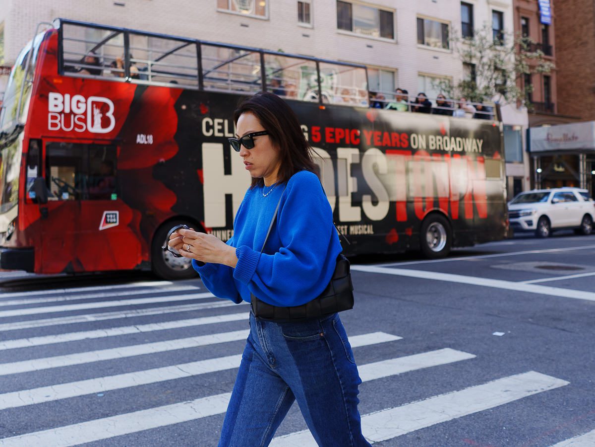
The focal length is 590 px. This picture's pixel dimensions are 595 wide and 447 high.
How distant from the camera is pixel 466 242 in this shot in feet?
52.5

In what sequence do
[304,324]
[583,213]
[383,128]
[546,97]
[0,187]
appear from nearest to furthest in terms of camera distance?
[304,324], [0,187], [383,128], [583,213], [546,97]

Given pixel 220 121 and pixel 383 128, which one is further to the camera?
pixel 383 128

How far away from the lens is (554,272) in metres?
11.5

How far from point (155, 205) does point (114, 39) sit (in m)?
3.26

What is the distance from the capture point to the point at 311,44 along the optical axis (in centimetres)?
2558

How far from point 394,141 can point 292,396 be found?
1277 cm

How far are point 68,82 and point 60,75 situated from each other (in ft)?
0.53

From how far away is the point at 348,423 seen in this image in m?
2.17

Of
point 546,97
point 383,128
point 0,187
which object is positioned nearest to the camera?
point 0,187

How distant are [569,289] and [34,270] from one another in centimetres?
878

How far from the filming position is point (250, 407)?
224cm

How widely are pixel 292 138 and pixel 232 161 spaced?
10.1m

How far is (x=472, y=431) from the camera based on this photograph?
3824 mm

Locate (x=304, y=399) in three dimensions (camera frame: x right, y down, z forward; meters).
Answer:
(0.02, 0.64, 2.17)

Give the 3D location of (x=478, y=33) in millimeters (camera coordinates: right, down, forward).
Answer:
(9174, -9626, 29875)

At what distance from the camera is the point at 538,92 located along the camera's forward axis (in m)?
38.2

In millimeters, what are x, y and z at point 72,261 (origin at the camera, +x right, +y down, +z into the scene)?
(-3914, 659, 10250)

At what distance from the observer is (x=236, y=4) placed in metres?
23.6

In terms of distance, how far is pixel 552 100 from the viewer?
39.1 metres

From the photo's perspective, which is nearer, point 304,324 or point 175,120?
point 304,324

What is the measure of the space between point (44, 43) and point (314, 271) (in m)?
9.89
